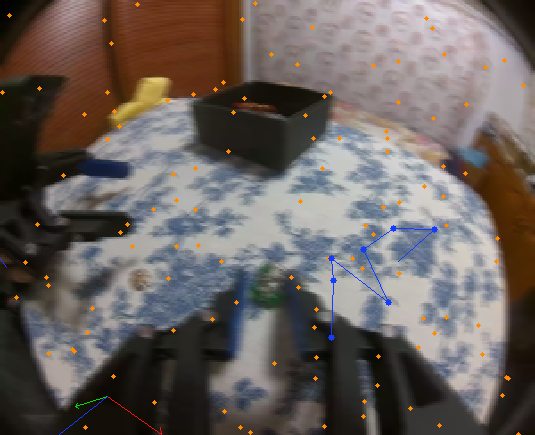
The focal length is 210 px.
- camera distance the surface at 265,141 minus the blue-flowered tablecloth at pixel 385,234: 26 millimeters.
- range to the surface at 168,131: 272 millimeters.
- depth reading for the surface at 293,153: 195 millimeters.
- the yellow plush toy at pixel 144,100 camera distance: 493 millimeters.
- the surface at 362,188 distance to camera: 188 millimeters.
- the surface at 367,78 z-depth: 1334 millimeters.
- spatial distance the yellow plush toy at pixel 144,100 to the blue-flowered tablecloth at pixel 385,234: 732 millimeters.
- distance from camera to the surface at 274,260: 139 millimeters.
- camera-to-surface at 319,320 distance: 76 millimeters.
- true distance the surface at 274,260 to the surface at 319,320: 67 millimeters.
